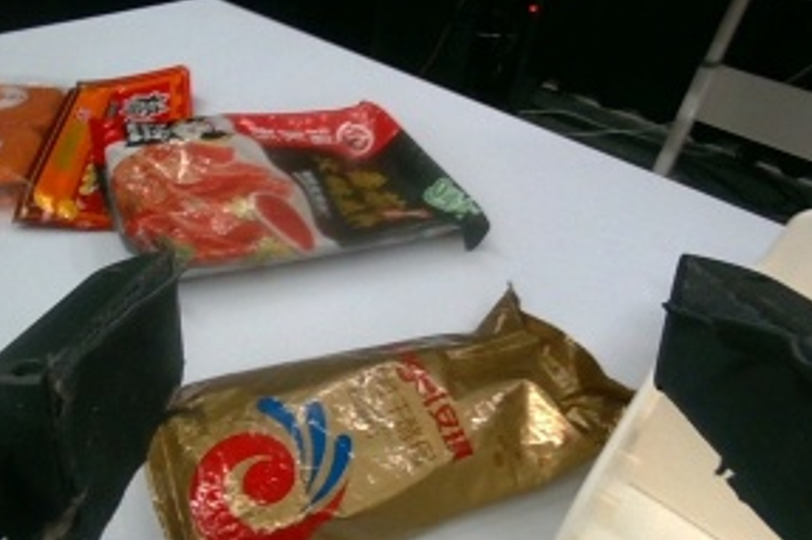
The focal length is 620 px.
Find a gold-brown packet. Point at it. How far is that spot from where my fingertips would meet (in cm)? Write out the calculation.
Where the fingertips would meet: pixel (406, 295), depth ≈ 11.2 cm
Gold-brown packet: pixel (323, 453), depth ≈ 21.6 cm
Ahead = object depth - fingertip depth = 21.6 - 11.2 = 10.4 cm
Right of the fingertips ≈ -2.1 cm
Down from the fingertips ≈ 6.2 cm
Straight-line distance = √(ahead² + right² + down²) = √(10.4² + (-2.1)² + 6.2²) = 12.3 cm
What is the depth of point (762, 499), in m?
0.075
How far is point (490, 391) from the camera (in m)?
0.242
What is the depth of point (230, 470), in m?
0.209
